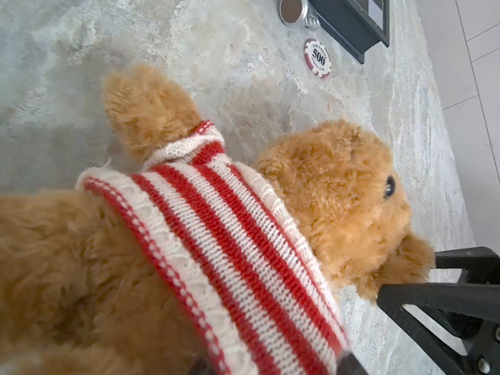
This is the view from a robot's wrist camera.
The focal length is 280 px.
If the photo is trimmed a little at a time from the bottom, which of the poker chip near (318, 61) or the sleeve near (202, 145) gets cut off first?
the sleeve
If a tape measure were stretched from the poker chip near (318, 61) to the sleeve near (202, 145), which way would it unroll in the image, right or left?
left
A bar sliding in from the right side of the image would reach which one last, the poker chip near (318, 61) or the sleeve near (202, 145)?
the sleeve
